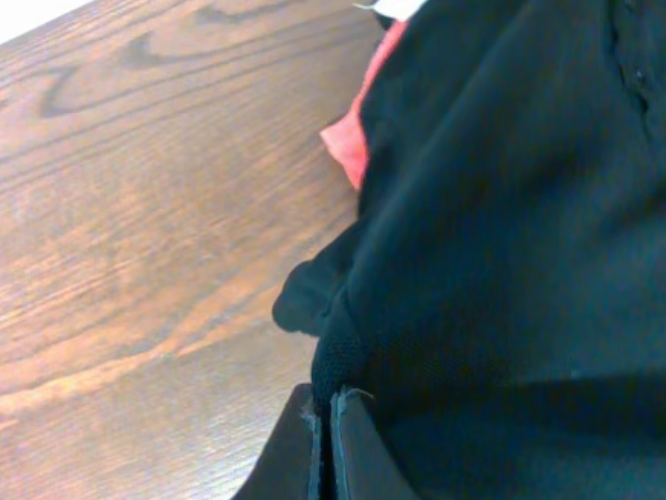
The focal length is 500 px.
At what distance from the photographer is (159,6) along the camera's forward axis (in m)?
0.446

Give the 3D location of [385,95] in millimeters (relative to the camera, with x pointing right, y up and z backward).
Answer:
(37, 107, -343)

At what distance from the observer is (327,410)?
0.276 feet

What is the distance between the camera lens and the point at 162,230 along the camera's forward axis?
40.2 centimetres

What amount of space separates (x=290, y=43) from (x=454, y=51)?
0.500 feet

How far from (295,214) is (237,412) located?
153mm

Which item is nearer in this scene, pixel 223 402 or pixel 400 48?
pixel 400 48

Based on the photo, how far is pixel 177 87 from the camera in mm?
426

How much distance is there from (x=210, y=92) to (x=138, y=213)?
0.392 ft

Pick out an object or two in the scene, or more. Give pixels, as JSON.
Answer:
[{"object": "black T-shirt", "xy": [572, 257]}]

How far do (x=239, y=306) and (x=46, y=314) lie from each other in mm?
167

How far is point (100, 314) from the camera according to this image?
0.396 metres

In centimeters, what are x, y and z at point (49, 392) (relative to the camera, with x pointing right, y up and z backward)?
(-22.6, -11.3, -38.9)

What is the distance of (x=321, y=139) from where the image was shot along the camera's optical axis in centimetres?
39.5

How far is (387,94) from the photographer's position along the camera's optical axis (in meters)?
0.342

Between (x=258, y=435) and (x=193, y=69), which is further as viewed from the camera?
(x=193, y=69)

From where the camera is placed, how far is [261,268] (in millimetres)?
382

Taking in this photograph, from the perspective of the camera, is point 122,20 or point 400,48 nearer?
point 400,48
